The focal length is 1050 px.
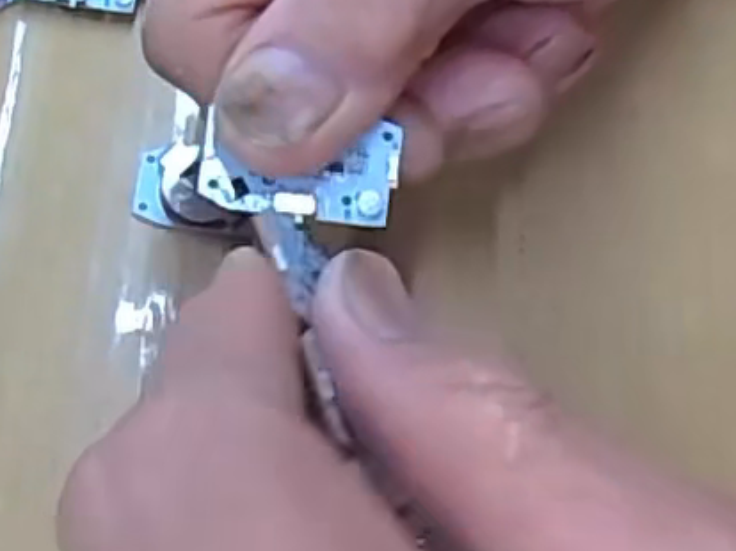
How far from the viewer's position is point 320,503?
10.3 cm

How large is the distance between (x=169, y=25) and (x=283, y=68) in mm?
22

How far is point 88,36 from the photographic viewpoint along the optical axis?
23.1 centimetres

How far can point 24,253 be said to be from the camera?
20.7 centimetres

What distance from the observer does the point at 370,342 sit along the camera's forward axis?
14.0 centimetres

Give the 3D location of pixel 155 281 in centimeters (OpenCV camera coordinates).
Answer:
(-4.3, 0.1, 21.2)

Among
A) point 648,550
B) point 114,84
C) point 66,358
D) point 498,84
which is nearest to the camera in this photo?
point 648,550

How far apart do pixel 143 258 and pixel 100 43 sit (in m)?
0.054

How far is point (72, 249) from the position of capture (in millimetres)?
210

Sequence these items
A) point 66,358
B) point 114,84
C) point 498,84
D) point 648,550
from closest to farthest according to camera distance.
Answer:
point 648,550 < point 498,84 < point 66,358 < point 114,84

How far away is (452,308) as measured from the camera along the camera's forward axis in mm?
219

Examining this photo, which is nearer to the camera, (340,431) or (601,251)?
(340,431)

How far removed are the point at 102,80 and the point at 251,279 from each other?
10.9 centimetres

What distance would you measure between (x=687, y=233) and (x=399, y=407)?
0.119m

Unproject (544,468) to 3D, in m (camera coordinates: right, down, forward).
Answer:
(0.021, 0.023, 0.129)

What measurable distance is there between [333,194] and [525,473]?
54 millimetres

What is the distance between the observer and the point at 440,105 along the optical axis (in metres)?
0.177

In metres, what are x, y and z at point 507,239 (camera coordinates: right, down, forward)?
(0.029, -0.008, 0.226)

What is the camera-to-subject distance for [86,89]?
22.6 cm

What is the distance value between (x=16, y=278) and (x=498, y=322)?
9.8cm

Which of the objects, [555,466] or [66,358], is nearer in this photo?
[555,466]

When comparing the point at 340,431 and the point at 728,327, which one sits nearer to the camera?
the point at 340,431

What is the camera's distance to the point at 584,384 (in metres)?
0.219
